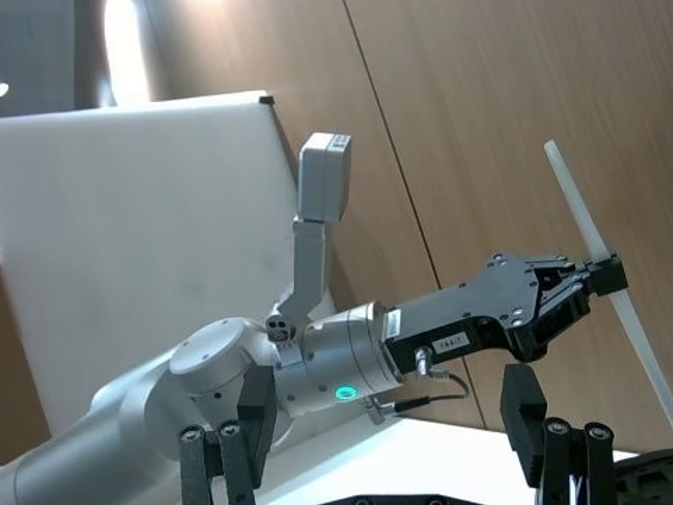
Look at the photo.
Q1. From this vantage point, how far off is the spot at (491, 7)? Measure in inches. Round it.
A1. 23 in.

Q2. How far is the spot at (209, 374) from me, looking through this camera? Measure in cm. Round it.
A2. 36 cm.

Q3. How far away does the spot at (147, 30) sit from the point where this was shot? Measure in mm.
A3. 1807 mm.

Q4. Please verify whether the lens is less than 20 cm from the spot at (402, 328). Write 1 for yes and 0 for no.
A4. 0

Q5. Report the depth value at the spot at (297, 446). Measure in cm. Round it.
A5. 103 cm.

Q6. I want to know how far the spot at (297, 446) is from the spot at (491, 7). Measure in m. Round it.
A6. 0.81 m.

